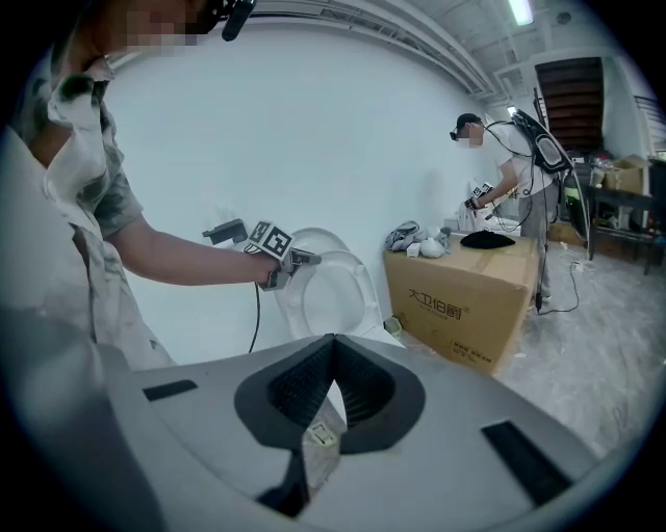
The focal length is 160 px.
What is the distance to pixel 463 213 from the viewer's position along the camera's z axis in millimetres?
1109

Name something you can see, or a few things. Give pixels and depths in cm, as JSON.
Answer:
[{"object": "seat", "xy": [336, 297], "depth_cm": 67.5}]

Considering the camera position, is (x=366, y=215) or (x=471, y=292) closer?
(x=471, y=292)

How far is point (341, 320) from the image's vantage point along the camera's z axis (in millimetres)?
689

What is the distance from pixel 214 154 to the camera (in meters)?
0.576

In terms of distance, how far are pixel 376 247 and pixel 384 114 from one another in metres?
1.030

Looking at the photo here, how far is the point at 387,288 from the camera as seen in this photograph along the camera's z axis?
115.4 cm

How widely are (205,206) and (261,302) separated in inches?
22.32

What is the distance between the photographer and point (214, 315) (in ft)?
2.256

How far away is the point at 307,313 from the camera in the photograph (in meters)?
0.618

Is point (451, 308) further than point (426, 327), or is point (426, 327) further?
point (426, 327)

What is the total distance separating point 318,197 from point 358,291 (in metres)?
0.537

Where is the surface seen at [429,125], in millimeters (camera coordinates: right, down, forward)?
(938, -1310, 1142)

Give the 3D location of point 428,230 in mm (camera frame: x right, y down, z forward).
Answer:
(655, -189, 998)

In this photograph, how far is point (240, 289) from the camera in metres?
0.735

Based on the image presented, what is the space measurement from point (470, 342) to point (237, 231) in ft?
4.201

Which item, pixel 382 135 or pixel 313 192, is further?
pixel 382 135

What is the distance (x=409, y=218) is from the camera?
1.142 m
